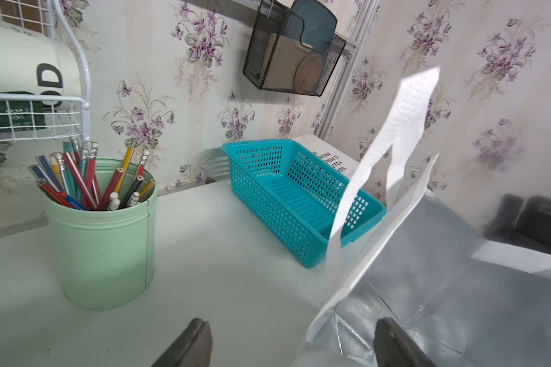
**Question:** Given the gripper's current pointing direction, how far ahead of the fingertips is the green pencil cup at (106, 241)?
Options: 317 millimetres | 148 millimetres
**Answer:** 148 millimetres

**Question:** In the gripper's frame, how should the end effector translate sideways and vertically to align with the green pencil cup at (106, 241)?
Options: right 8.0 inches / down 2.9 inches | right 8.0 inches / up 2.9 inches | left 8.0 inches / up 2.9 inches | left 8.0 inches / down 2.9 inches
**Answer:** left 8.0 inches / down 2.9 inches

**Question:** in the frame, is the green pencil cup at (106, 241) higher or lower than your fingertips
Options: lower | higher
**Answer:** higher

